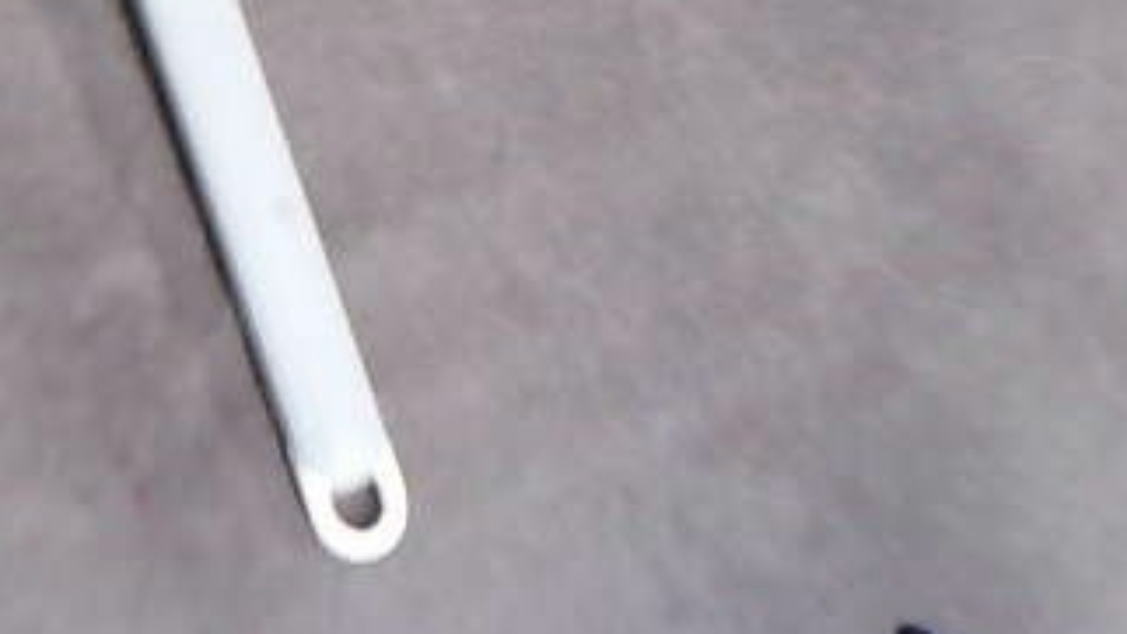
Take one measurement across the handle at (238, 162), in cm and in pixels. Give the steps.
Actual span ≈ 1.8 cm
Endpoints: (199, 176), (285, 147)
Span in pixels = √((285 − 199)² + (176 − 147)²) = 91 px
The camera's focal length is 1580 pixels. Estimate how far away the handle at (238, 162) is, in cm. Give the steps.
Depth = focal length × actual span ÷ span in pixels = 1580 × 1.8 ÷ 91 = 31.3 cm
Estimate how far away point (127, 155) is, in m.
0.319
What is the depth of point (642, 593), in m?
0.329
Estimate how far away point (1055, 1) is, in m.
0.428
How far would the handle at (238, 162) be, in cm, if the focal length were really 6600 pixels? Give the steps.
Depth = focal length × actual span ÷ span in pixels = 6600 × 1.8 ÷ 91 = 130.5 cm
